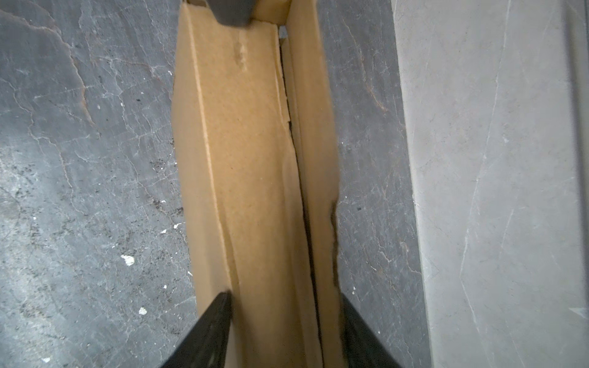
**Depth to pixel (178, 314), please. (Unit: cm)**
About 22.8 centimetres

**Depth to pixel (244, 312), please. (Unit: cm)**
About 8.2 centimetres

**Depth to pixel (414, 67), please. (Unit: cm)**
About 44.2 centimetres

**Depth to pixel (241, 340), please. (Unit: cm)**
About 8.2 centimetres

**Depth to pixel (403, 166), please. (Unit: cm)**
About 43.7 centimetres

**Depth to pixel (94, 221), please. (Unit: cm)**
About 19.7 centimetres

